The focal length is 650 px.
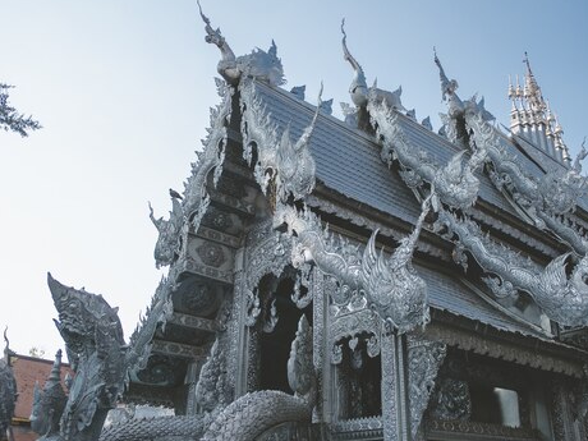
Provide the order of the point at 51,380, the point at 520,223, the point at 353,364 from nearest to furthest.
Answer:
the point at 51,380 → the point at 353,364 → the point at 520,223

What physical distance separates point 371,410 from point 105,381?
112 inches

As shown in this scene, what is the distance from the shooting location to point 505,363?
18.9 ft

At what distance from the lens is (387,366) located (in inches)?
188

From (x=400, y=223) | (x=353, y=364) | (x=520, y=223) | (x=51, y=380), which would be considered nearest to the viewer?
(x=51, y=380)

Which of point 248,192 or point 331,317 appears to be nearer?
point 331,317

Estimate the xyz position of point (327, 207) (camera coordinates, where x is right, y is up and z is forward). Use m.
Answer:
(0.32, 0.12, 6.03)

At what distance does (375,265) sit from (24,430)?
14.3 metres

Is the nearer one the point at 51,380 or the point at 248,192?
the point at 51,380

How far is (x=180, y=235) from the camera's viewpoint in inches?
294

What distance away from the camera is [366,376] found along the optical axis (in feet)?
20.9

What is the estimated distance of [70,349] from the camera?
4.77m

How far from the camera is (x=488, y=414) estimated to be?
20.6 ft

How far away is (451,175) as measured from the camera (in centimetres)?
723

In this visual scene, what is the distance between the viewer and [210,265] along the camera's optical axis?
24.2 feet

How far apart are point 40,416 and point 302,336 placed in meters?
2.16

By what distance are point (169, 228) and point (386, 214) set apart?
2.71 meters

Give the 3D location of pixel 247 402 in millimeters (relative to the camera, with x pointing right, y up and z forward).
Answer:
(-335, -1308, 4643)

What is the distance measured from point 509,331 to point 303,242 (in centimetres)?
184

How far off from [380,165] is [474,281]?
92.5 inches

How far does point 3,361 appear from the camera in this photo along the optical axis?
21.7ft

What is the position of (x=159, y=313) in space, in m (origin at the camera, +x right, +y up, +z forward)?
(-1.46, -1.01, 7.06)

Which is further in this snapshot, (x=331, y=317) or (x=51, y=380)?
(x=331, y=317)
